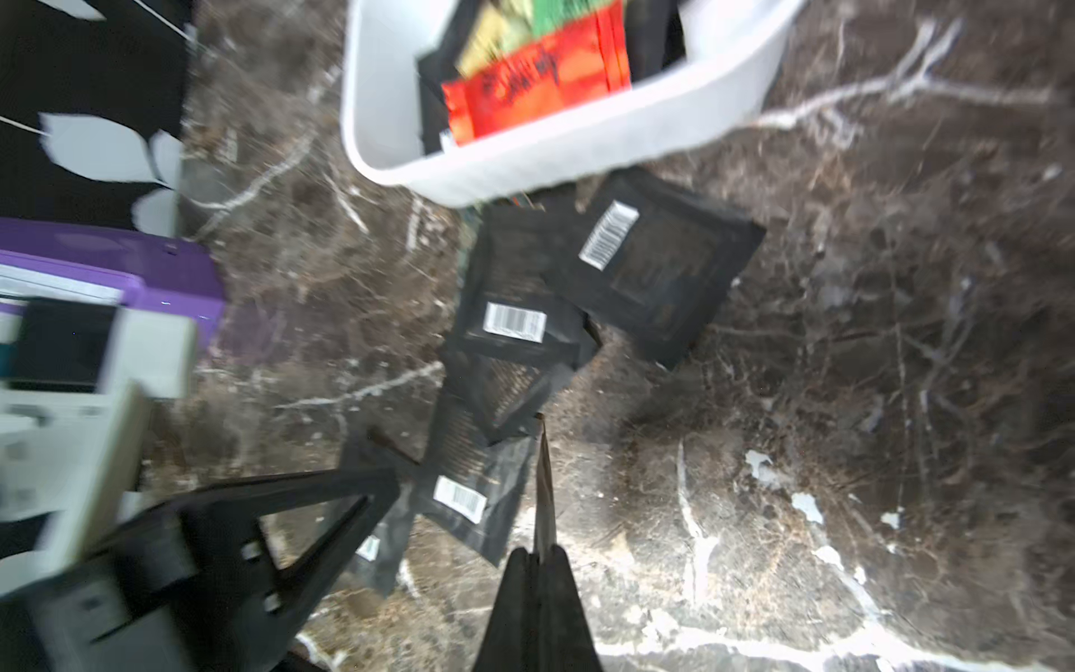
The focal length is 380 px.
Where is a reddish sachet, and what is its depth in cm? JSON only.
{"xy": [569, 68], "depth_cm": 18.1}
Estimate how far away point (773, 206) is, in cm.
18.1
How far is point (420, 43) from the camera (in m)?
0.267
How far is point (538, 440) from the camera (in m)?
0.219
